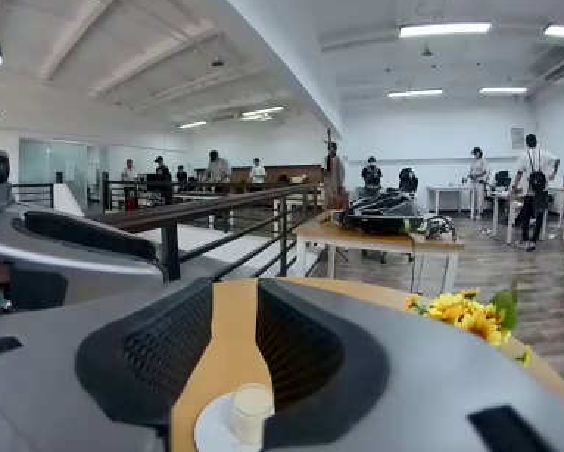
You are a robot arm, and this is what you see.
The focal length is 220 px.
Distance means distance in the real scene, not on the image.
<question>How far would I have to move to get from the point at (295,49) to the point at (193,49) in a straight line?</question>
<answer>2.41 m</answer>
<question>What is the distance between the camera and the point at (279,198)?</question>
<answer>1.89 m</answer>
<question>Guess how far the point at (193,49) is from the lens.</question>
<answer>3.01 m</answer>
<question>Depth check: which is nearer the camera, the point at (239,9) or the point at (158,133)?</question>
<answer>The point at (239,9)</answer>
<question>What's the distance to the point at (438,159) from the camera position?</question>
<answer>5.11 m</answer>
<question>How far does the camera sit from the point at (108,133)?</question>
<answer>4.71 m</answer>
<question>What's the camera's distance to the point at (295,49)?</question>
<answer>1.97 m</answer>
